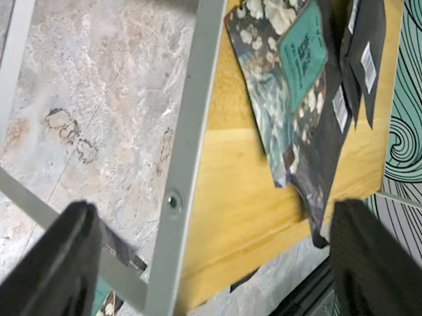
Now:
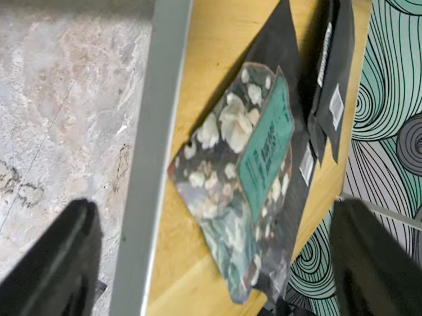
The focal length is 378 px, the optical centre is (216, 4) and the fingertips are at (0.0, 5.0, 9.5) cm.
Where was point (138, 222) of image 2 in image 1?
[200, 58]
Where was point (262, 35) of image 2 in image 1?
out of view
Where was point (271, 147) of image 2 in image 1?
[306, 55]
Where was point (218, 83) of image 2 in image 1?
out of view
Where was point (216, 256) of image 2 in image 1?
[259, 124]
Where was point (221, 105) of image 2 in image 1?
out of view
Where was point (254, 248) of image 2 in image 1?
[292, 135]
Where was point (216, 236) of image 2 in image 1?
[260, 101]
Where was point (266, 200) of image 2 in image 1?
[303, 101]
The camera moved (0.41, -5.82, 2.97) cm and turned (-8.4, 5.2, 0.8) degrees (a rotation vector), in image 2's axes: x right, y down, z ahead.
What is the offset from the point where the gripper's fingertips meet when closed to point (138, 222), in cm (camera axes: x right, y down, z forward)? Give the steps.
In image 1: (200, 58)
Lens distortion: small
Without the rotation = (200, 58) rotated by (8.4, -5.2, -0.8) degrees = (166, 3)
Disparity in y = 3 - 222 = -219 px
Pixels from centre = 3 - 4 = -1 px
Depth = (focal length × move down - pixels from centre × move ahead) / disparity = (378 × (-5.82) - (-1) × 2.97) / (-219) = (-2199.96 - (-2.97)) / (-219) = -2196.99 / (-219) = 10.0 cm
Right of the camera ≈ -2.0 cm
Down from the camera ≈ 5.4 cm
From the fingertips = (right, down, depth) - fingertips = (-2.0, 5.4, 10.0) - (0.0, 5.0, 9.5) = (-2.0, 0.4, 0.5) cm
Between the fingers? maybe
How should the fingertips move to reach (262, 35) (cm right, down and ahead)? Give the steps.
In image 1: out of view, so can't triangulate
Depth ≈ 14.6 cm
Right of the camera = (x - centre x) × depth / focal length = (262 - 216) × 14.6 / 378 = 1.8 cm
Down from the camera = (y - centre y) × depth / focal length = (35 - 4) × 14.6 / 378 = 1.2 cm
From the fingertips = (right, down, depth) - fingertips = (1.8, 1.2, 14.6) - (0.0, 5.0, 9.5) = (1.8, -3.8, 5.1) cm
Between the fingers? no
